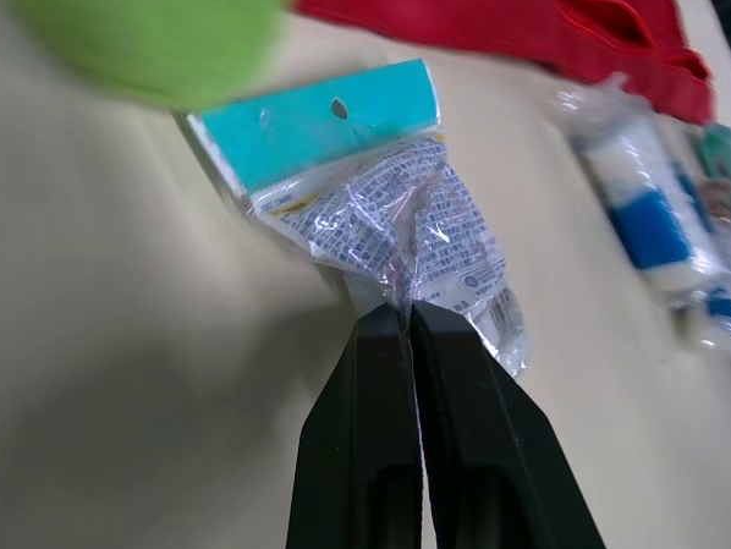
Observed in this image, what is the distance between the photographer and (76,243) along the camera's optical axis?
8.4cm

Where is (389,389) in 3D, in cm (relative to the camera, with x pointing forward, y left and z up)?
(6.9, -0.3, -1.6)

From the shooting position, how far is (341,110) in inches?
4.79

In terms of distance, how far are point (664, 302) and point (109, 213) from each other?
25.0cm

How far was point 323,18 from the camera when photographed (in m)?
0.14

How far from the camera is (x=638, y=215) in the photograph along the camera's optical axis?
0.22 metres

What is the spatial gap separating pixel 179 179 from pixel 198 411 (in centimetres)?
4.7

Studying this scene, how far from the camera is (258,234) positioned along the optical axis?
4.23 inches

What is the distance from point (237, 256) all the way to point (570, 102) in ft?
0.63

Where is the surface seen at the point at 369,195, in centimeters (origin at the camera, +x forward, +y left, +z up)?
(11.2, -0.1, 1.9)

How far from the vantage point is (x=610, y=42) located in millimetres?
248

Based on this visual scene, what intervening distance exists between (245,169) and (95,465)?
2.45 inches

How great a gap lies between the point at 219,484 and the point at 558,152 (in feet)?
0.65

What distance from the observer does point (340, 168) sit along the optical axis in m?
0.12

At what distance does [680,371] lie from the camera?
235 millimetres

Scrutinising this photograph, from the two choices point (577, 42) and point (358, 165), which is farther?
point (577, 42)

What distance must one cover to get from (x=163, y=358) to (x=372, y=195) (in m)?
0.06

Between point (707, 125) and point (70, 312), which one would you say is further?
point (707, 125)

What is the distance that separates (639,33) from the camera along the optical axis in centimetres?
26.8

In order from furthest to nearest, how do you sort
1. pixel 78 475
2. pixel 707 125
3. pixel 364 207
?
pixel 707 125
pixel 364 207
pixel 78 475

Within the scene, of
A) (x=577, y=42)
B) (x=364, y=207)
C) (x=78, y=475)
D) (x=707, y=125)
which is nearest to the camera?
(x=78, y=475)

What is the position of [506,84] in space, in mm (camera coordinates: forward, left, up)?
(206, -61, 81)
